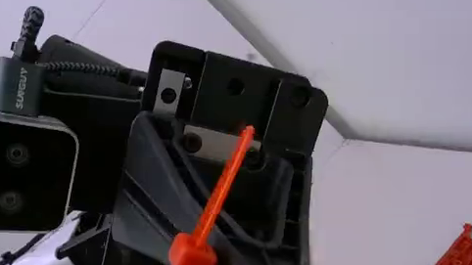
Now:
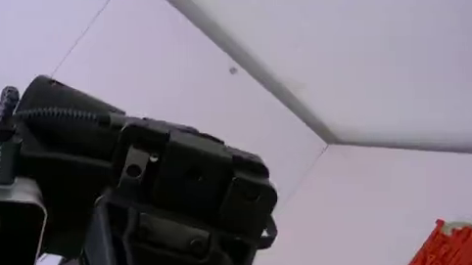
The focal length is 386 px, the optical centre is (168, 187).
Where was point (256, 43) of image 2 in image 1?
[277, 29]
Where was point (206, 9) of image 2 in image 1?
out of view
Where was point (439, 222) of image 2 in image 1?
[467, 226]
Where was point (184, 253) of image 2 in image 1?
moved
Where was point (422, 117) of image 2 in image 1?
[453, 115]
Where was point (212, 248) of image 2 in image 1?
moved
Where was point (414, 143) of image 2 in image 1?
[440, 142]
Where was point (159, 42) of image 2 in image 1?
[175, 23]
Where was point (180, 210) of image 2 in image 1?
moved
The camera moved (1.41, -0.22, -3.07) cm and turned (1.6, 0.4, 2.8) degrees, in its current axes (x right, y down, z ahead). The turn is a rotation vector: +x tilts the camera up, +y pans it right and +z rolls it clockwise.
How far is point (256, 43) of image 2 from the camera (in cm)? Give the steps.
Same point in image 1: (277, 29)
Lens distortion: small
Corrected for the turn = (277, 29) rotated by (-1.6, -0.4, -2.8) degrees = (265, 37)
Parallax in x = 265 - 256 = 9 px, too small to triangulate
Depth ≈ 80.9 cm
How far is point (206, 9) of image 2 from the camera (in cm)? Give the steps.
Same point in image 1: out of view, so can't triangulate
Depth ≈ 82.5 cm
